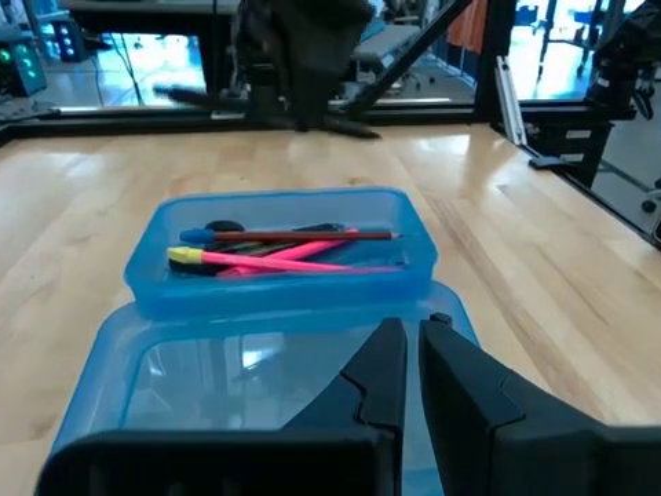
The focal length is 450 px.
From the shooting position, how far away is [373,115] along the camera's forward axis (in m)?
0.72

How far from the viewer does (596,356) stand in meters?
0.27

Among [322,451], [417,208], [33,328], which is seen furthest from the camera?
[417,208]

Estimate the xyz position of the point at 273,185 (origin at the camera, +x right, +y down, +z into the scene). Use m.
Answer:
(-0.066, -0.073, 0.527)

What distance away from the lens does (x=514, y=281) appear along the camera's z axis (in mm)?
347

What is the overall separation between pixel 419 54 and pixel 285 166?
0.29m

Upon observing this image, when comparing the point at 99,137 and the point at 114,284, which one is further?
the point at 99,137

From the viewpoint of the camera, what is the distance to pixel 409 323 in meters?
0.29

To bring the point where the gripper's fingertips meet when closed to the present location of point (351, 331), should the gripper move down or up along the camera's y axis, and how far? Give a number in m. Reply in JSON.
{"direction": "down", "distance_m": 0.036}

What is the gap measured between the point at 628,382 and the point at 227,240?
30.2 cm

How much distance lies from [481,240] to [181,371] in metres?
0.27

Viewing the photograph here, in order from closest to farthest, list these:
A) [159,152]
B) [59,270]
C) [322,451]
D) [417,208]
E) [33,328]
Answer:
[322,451] → [33,328] → [59,270] → [417,208] → [159,152]

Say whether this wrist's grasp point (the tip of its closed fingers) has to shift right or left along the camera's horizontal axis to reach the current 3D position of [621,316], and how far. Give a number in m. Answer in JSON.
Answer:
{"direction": "right", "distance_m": 0.192}

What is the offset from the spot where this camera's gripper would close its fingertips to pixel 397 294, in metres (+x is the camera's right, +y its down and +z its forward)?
(0.028, 0.011, 0.196)

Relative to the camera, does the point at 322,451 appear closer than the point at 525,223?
Yes

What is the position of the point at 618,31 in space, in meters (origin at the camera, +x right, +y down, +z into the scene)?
(0.450, -0.339, 0.662)

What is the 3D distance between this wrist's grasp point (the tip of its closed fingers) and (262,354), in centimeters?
19.6

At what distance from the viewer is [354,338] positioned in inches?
11.62

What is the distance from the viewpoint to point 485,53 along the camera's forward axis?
2.217ft

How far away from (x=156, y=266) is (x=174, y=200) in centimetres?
6.9

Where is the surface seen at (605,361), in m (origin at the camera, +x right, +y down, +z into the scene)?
(0.175, 0.072, 0.269)

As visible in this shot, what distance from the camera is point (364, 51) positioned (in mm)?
973

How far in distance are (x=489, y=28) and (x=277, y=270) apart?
0.55m

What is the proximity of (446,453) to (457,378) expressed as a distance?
0.02 metres

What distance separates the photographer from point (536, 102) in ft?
2.38

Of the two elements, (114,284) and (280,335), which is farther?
(114,284)

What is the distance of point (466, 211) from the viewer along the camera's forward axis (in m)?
0.45
